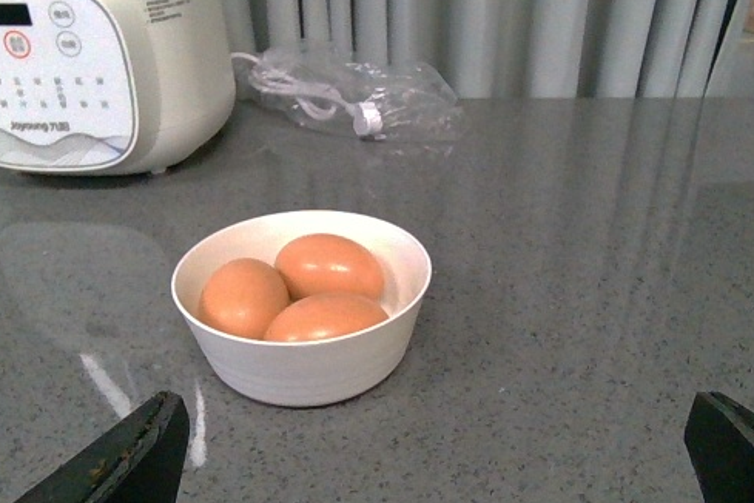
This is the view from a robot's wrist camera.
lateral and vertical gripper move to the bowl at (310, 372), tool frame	Left 1.4 inches and down 3.6 inches.
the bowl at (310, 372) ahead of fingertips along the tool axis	4.8 inches.
